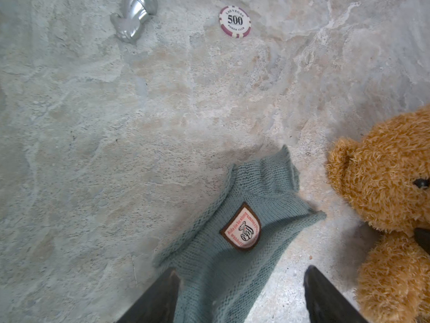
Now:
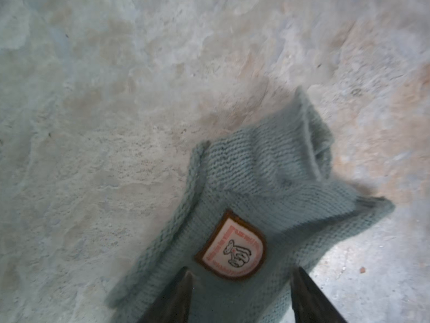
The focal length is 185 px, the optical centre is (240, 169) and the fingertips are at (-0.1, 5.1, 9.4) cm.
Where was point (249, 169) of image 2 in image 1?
[259, 180]
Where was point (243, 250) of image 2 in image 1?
[249, 229]
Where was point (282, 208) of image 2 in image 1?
[272, 206]
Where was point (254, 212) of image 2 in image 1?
[258, 206]
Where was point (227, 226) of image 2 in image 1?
[243, 212]
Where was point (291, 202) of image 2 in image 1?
[277, 203]
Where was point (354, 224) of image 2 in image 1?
[308, 219]
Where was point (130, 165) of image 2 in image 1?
[173, 171]
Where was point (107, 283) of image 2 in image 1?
[136, 258]
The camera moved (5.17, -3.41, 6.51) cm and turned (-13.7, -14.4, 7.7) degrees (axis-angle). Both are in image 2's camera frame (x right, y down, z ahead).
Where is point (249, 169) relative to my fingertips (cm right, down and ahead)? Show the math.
Same point in image 1: (259, 180)
Lens distortion: small
With the camera's turn undone = (259, 180) rotated by (13.7, 14.4, -7.7) degrees = (307, 128)
Disparity in x = 307 - 249 = 58 px
Pixels from centre = 307 - 240 = 67 px
Depth = (focal length * move right - pixels from centre * move ahead) / disparity = (185 * 5.17 - 67 * 6.51) / 58 = (956.45 - 436.17) / 58 = 520.28 / 58 = 9.0 cm
Right of the camera = (x - centre x) * depth / focal length = (249 - 240) * 9.0 / 185 = 0.4 cm
Down from the camera = (y - centre y) * depth / focal length = (169 - 169) * 9.0 / 185 = 0.0 cm
From the fingertips = (right, down, depth) - fingertips = (0.4, 0.0, 9.0) - (-0.1, 5.1, 9.4) = (0.5, -5.1, -0.4) cm
Would the fingertips close on that exact spot? no
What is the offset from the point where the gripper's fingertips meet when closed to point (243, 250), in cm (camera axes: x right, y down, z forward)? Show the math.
Same point in image 1: (249, 229)
Lens distortion: small
With the camera's turn undone = (249, 229) rotated by (13.7, 14.4, -7.7) degrees = (301, 180)
Disparity in y = 180 - 250 = -70 px
Pixels from centre = 180 - 169 = 11 px
Depth = (focal length * move down - pixels from centre * move ahead) / disparity = (185 * (-3.41) - 11 * 6.51) / (-70) = (-630.85 - 71.61) / (-70) = -702.46 / (-70) = 10.0 cm
Right of the camera: about 0.2 cm
Down from the camera: about 4.1 cm
From the fingertips = (right, down, depth) - fingertips = (0.2, 4.1, 10.0) - (-0.1, 5.1, 9.4) = (0.3, -1.0, 0.6) cm
Would the fingertips close on that exact spot? maybe
